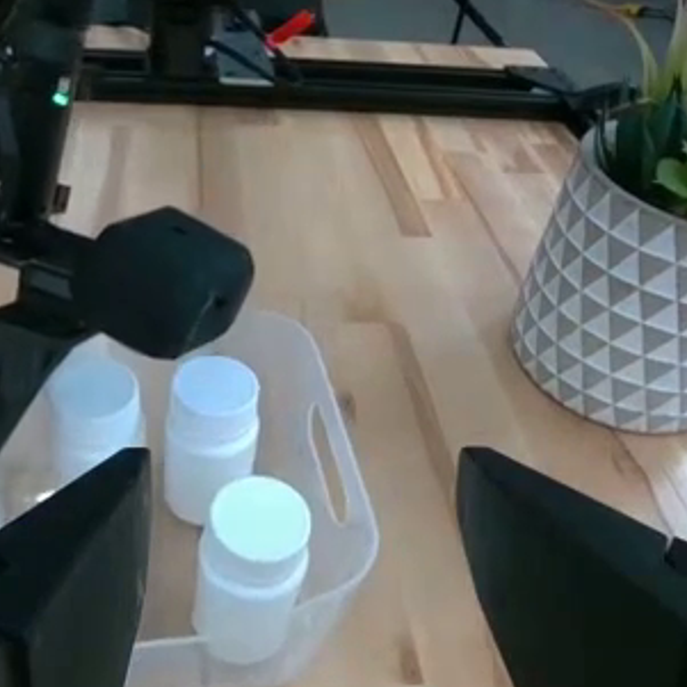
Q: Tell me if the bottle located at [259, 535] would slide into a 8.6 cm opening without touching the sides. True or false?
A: True
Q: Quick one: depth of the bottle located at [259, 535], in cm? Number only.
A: 25.3
